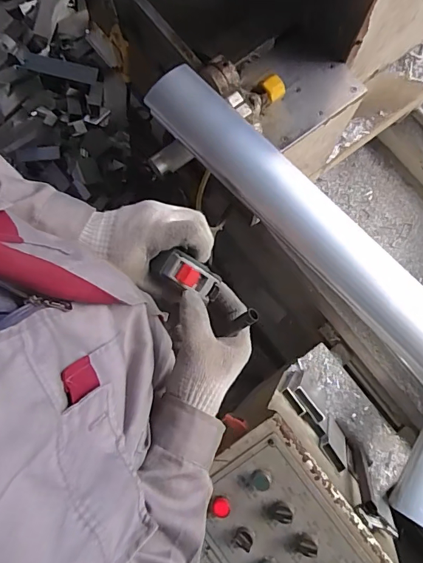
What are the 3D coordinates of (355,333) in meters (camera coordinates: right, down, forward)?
(0.328, 0.120, 0.997)

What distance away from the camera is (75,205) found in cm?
48.5

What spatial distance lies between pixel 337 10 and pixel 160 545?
72.9 cm

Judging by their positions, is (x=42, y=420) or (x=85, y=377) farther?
(x=85, y=377)

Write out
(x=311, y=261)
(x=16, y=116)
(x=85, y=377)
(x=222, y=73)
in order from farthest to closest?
1. (x=16, y=116)
2. (x=222, y=73)
3. (x=311, y=261)
4. (x=85, y=377)

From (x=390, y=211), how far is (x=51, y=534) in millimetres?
1099

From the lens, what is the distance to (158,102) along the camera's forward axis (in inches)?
23.69

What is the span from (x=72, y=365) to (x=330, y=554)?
0.54 metres

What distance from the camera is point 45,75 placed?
1368 mm

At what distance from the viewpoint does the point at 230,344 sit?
1.532 feet

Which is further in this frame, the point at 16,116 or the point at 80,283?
the point at 16,116

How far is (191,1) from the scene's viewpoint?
83.6cm

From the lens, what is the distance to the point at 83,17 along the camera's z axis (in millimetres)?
1402

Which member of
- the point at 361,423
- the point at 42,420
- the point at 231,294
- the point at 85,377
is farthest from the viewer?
the point at 361,423

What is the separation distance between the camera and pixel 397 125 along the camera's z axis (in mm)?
1086

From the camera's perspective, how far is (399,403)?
1009mm

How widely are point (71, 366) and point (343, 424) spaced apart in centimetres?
84.6

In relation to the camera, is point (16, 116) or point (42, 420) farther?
point (16, 116)

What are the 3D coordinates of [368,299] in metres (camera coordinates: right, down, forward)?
(0.204, 0.023, 0.566)

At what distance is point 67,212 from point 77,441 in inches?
10.49

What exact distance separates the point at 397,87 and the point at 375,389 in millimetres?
695

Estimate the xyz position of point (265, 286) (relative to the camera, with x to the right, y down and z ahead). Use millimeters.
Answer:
(159, 13, 1292)

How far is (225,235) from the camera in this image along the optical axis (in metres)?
1.26
